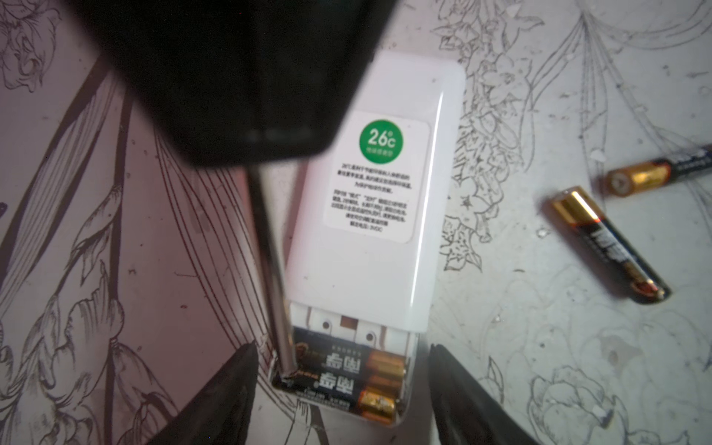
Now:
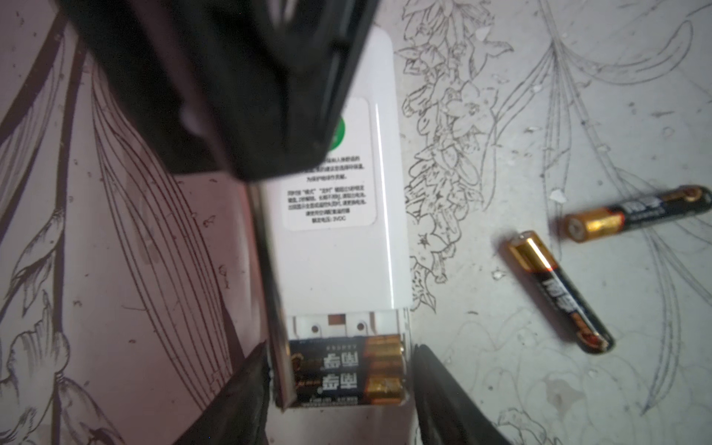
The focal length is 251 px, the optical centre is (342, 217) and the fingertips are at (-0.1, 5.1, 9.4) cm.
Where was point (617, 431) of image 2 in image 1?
[679, 388]
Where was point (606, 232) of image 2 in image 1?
[652, 184]
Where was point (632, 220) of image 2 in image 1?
[679, 170]
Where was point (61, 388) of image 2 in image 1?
[115, 353]
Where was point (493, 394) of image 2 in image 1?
[545, 351]
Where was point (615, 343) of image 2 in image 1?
[672, 292]
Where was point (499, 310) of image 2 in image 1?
[546, 267]
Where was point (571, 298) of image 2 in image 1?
[622, 247]
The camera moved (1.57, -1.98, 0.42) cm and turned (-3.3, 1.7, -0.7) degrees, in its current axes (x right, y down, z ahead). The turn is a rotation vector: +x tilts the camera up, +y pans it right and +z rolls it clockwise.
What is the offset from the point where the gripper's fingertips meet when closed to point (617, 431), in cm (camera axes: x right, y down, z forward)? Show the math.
Same point in image 1: (679, 388)
Lens distortion: small
With the camera's turn undone = (679, 388) rotated by (3.3, -1.7, 0.7) degrees = (646, 366)
Disparity in y = 366 − 431 = -65 px
Pixels from centre = 366 − 217 = 149 px
Depth = (focal length × move down − pixels from centre × move ahead) ÷ disparity = (251 × (-1.98) − 149 × 0.42) ÷ (-65) = (-496.98 − 62.58) ÷ (-65) = -559.56 ÷ (-65) = 8.6 cm
Right of the camera ≈ 9.5 cm
Down from the camera ≈ 6.9 cm
From the fingertips = (right, down, depth) − fingertips = (9.5, 6.9, 8.6) − (-0.1, 5.1, 9.4) = (9.6, 1.8, -0.8) cm
Between the fingers? no
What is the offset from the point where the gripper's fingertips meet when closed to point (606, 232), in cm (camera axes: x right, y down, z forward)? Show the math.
Same point in image 1: (652, 184)
Lens distortion: small
With the camera's turn undone = (652, 184) rotated by (3.3, -1.7, 0.7) degrees = (637, 174)
Disparity in y = 174 − 232 = -58 px
Pixels from centre = 174 − 217 = -43 px
Depth = (focal length × move down − pixels from centre × move ahead) ÷ disparity = (251 × (-1.98) − (-43) × 0.42) ÷ (-58) = (-496.98 − (-18.06)) ÷ (-58) = -478.92 ÷ (-58) = 8.3 cm
Right of the camera = (x − centre x) × depth ÷ focal length = (606 − 342) × 8.3 ÷ 251 = 8.7 cm
Down from the camera = (y − centre y) × depth ÷ focal length = (232 − 217) × 8.3 ÷ 251 = 0.5 cm
From the fingertips = (right, down, depth) − fingertips = (8.7, 0.5, 8.3) − (-0.1, 5.1, 9.4) = (8.8, -4.6, -1.1) cm
Between the fingers? no
